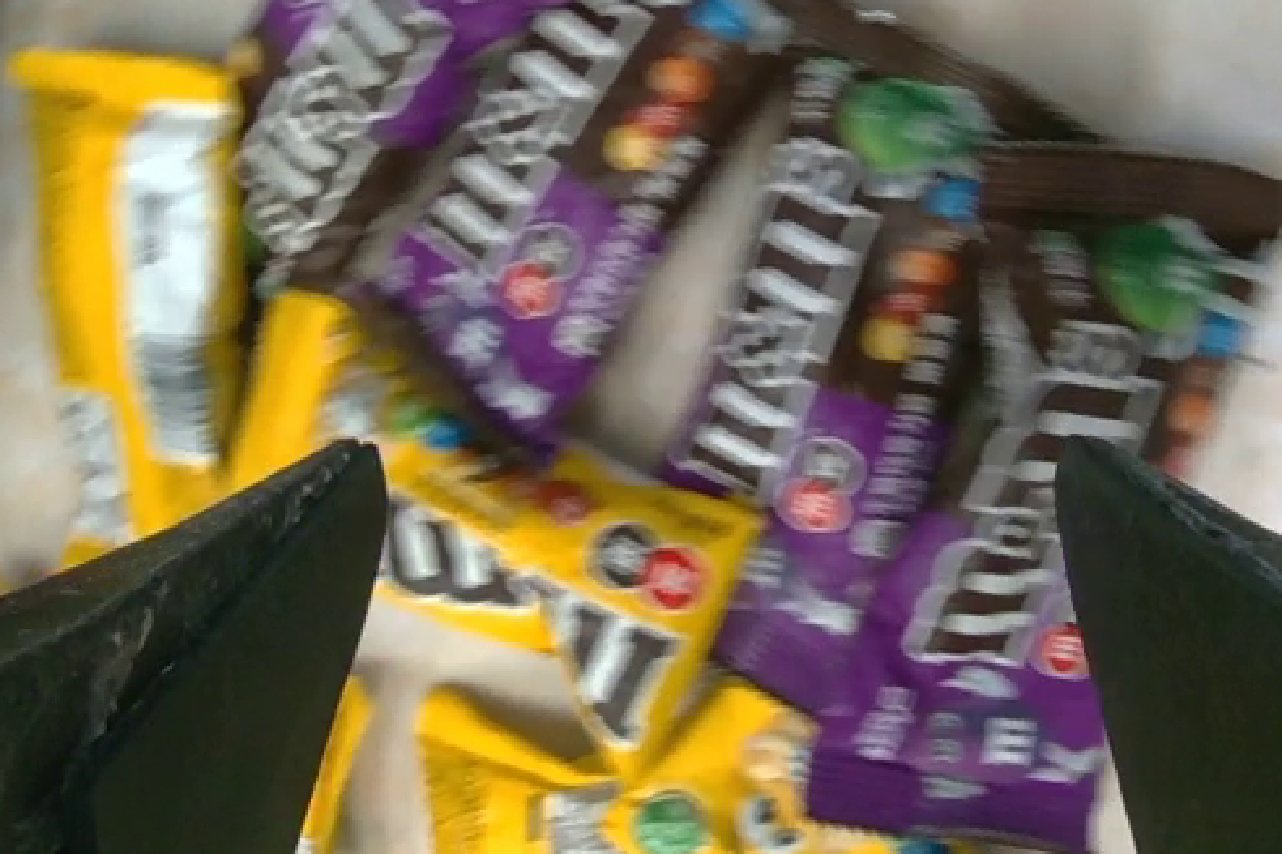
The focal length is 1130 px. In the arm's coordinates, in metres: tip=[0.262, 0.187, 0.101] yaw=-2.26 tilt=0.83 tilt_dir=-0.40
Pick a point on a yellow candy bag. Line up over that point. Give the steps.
Yellow candy bag: at (706, 826)
Going straight down, the gripper lands at: (832, 387)
Offset right in the picture ≈ -0.027 m
Offset up in the picture ≈ -0.095 m
Picture right, in the arm's axes = (cos(yaw), sin(yaw)) = (cos(-2.26), sin(-2.26)) = (-0.636, -0.772)
Picture up, in the arm's axes = (-sin(yaw), cos(yaw)) = (0.772, -0.636)
Move = offset right × picture right + offset up × picture up = -0.027 × (-0.636, -0.772) + (-0.095) × (0.772, -0.636) = (-0.056, 0.081) m
Target = tip + move = (0.262, 0.187) + (-0.056, 0.081) = (0.206, 0.268) m
Distance to move = √((-0.056)² + 0.081²) = 0.098 m
Already lined up (within 0.02 m)? 0.098 ≥ 0.02, so no
